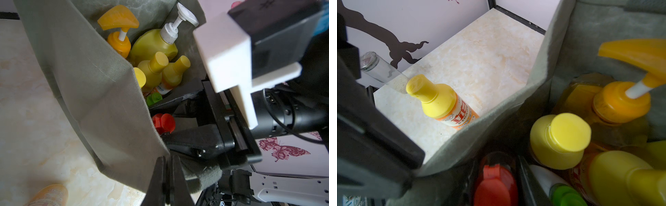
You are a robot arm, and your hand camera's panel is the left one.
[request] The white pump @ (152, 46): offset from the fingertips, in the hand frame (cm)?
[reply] Go 2.8 centimetres to the left, 7.0 centimetres up and 21.1 centimetres forward.
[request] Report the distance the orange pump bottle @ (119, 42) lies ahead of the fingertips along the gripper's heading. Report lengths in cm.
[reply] 13.3 centimetres from the fingertips.
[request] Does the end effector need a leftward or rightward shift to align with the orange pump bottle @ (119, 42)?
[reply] Hmm, left.
